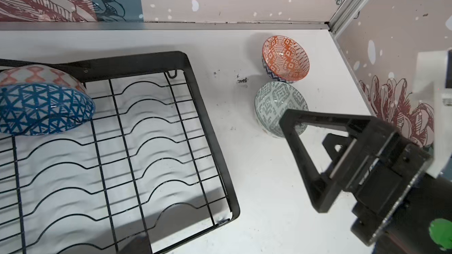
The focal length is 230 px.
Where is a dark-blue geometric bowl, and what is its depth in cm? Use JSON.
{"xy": [34, 107], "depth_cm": 28.1}
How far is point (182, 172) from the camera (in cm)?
37.4
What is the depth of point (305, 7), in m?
0.659
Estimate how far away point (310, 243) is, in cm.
41.6
